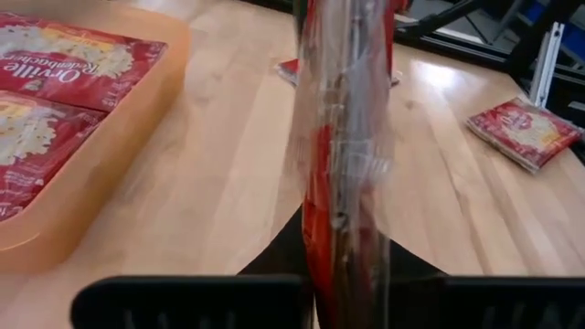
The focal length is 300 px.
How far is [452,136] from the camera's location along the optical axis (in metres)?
0.389

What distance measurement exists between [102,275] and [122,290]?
0.192 m

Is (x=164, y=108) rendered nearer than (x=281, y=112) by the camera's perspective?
Yes

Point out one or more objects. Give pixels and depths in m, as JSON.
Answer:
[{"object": "bag", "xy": [343, 156], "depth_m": 0.067}]

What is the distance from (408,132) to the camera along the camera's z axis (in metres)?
0.373

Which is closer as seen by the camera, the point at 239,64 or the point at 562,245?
the point at 562,245

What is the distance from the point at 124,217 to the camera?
0.216m

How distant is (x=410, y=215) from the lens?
0.279 m

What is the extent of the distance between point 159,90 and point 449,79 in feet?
1.535

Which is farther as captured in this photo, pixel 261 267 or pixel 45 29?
pixel 45 29

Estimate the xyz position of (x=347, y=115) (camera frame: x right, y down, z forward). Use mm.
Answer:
(12, -12, 67)

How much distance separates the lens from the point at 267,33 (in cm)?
47.3

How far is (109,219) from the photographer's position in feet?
0.698

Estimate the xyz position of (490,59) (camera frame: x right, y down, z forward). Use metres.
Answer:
(0.384, -0.212, 0.576)

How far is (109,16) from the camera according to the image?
0.289 m

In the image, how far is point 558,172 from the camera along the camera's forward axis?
1.270ft

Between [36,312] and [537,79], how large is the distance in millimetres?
724

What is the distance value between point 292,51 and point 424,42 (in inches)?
11.09
